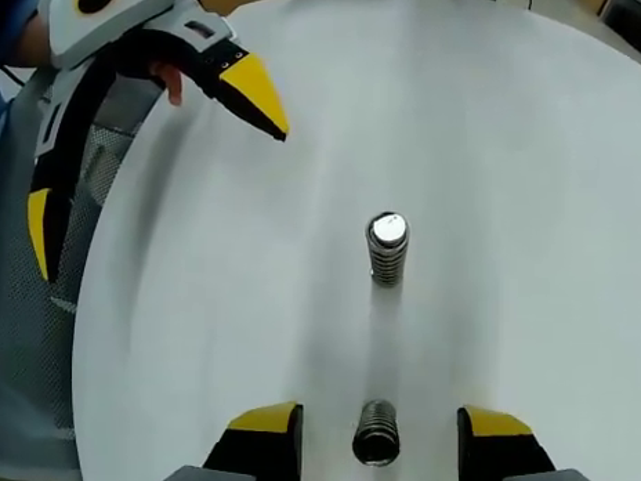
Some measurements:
Q: What's the range from the camera to the spot at pixel 527,292, in millimeters? A rough figure will do.
A: 130 mm
Q: Under 200 mm from the camera, the spot at pixel 166,346? Yes or no?
A: Yes
Q: Which sits further from the lens, the spot at pixel 377,268 or the spot at pixel 289,263?
A: The spot at pixel 289,263
Q: quick check: the spot at pixel 323,412 or the spot at pixel 390,105 closer to cam?
A: The spot at pixel 323,412
Q: Determine the distance from the spot at pixel 166,346 to the spot at pixel 377,268. Report lengths in millimeters. A rough figure will do.
A: 139 mm
Q: How far away does the spot at pixel 578,297 sit from the point where this was shot, in millimeters? A rough figure will do.
A: 121 mm
